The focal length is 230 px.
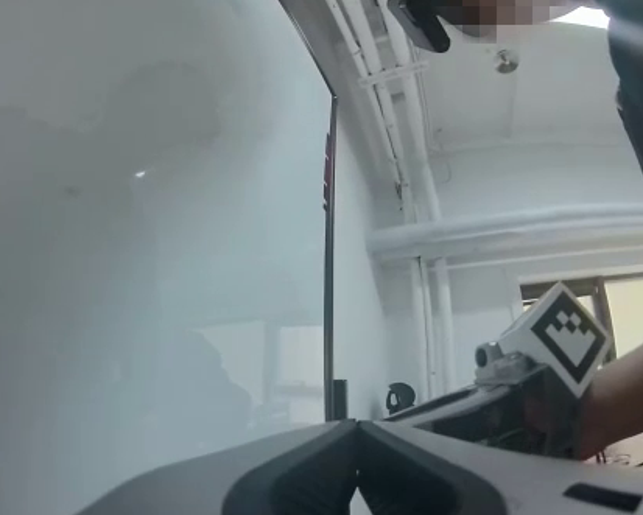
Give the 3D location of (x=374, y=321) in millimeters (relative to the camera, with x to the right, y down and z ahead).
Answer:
(389, 469, 1660)

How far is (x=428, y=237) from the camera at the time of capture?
1.602 m

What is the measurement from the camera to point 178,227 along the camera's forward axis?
0.140 m

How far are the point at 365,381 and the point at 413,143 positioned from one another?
190.4 cm

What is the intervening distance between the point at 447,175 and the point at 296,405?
243.7cm

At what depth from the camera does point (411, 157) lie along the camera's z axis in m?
1.996

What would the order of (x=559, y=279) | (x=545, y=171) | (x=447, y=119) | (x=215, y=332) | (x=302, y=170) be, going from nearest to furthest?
(x=215, y=332)
(x=302, y=170)
(x=559, y=279)
(x=545, y=171)
(x=447, y=119)

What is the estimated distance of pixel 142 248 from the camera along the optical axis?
117mm

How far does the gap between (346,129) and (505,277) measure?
1798mm

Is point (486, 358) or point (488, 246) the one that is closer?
point (486, 358)

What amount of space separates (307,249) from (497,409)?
24.4 centimetres

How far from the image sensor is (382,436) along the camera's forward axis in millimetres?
78

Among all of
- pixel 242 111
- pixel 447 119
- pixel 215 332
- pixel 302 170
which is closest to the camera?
pixel 215 332

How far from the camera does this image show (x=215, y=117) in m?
0.180

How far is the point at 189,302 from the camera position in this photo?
0.447 feet

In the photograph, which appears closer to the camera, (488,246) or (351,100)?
(488,246)

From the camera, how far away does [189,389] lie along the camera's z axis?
0.388 feet

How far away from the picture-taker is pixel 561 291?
0.120m

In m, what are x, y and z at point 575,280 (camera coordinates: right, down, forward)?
(2.308, 0.092, 1.438)

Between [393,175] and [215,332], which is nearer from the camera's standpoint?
[215,332]

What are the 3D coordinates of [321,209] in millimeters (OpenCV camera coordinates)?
(-1, -69, 339)

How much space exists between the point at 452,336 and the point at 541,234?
3.351 feet

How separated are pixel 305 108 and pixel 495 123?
9.100 ft
